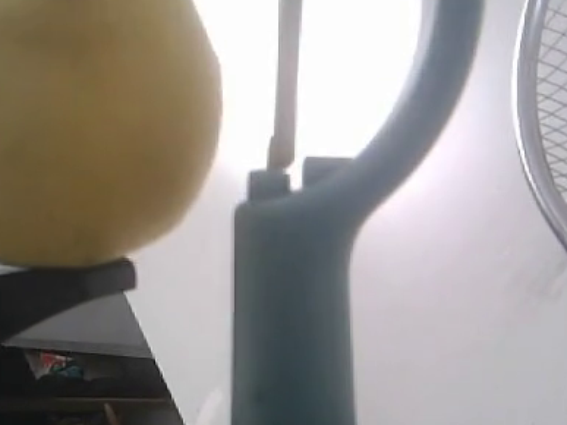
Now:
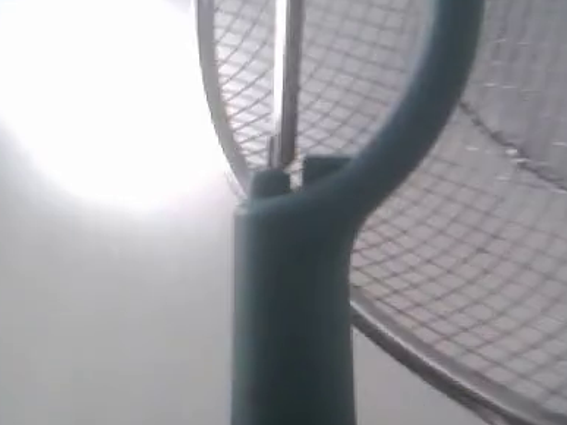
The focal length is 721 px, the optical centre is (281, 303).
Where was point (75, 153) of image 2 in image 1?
[312, 140]
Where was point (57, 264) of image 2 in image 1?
hidden
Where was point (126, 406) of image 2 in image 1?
hidden
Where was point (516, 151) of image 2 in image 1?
out of view
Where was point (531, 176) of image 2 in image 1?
out of view
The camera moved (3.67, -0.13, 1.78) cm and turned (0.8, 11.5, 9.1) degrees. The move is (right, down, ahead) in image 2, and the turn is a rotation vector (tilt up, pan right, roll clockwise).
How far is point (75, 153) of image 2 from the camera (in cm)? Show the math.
Match in image 1: (312, 140)
Lens distortion: small
Without the rotation = (312, 140) rotated by (-0.8, -11.5, -9.1) degrees = (141, 157)
Disparity in x = 141 - 75 = 66 px
Pixels from centre = 141 - 281 = -140 px
Depth = (focal length * move right - pixels from centre * move ahead) / disparity = (721 * 3.67 - (-140) * 1.78) / 66 = (2646.07 - (-249.2)) / 66 = 2895.27 / 66 = 43.9 cm
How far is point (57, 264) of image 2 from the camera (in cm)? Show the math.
Match in image 1: hidden, so can't triangulate
Depth by eye ≈ 45.1 cm
